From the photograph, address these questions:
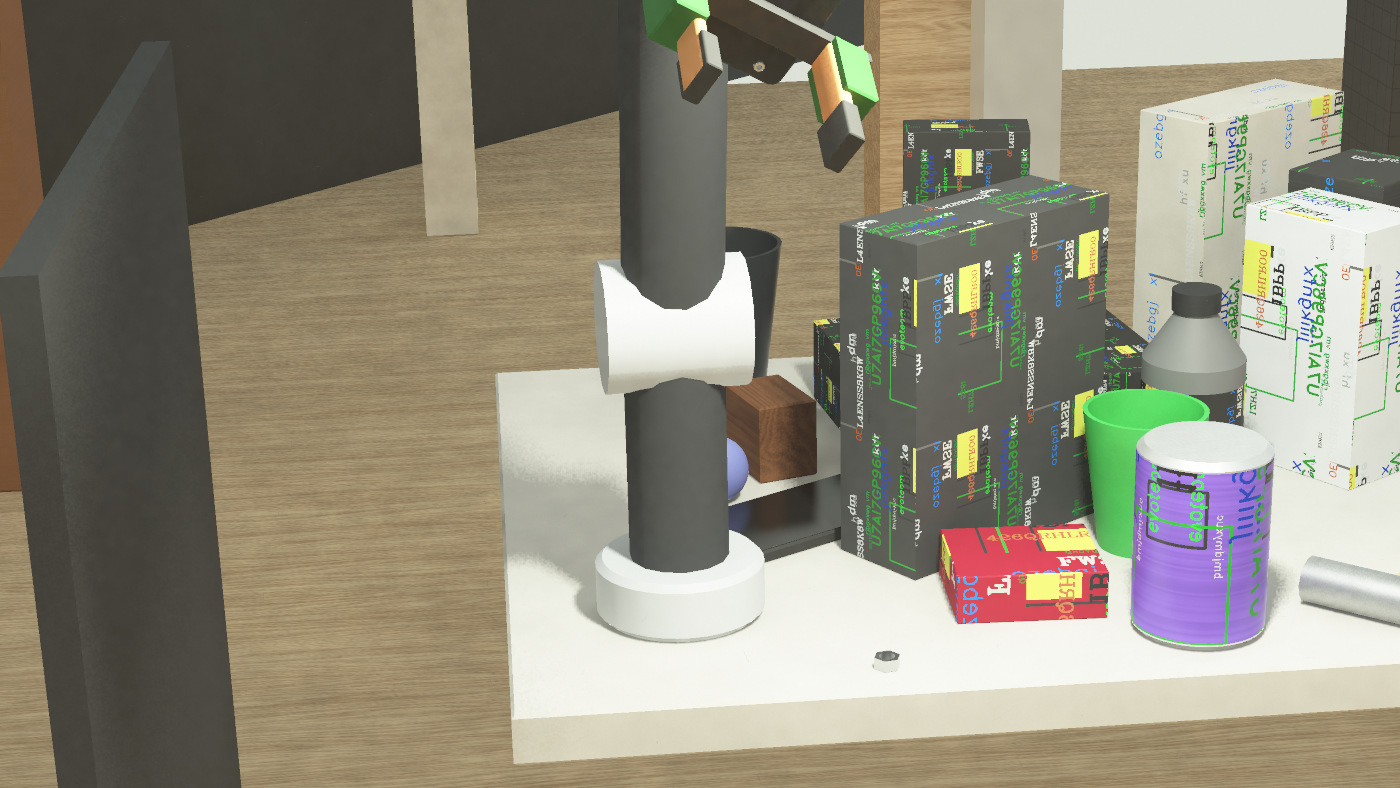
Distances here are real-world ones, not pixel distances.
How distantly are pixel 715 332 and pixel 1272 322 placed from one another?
1.452 ft

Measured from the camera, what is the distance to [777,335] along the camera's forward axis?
165.10 inches

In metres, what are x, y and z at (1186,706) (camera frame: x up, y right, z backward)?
(-0.169, 0.262, -1.338)

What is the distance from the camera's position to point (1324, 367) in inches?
61.74

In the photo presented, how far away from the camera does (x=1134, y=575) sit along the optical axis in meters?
1.374

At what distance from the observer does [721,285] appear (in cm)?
134.1

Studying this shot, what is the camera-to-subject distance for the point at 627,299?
4.372 ft

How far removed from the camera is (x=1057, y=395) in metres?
1.499

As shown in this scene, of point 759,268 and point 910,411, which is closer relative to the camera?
point 910,411

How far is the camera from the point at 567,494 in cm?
160.1

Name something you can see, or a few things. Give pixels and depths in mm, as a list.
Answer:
- box [1023,573]: 1391 mm

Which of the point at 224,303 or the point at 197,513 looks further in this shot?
the point at 224,303

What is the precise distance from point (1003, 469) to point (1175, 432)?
5.65 inches

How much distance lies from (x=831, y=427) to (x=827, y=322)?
0.080m

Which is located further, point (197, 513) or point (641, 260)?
point (197, 513)

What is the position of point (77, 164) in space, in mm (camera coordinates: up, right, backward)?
(130, -352, -1404)

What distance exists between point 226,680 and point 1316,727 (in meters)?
1.402

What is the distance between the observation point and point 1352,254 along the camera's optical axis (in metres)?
1.531
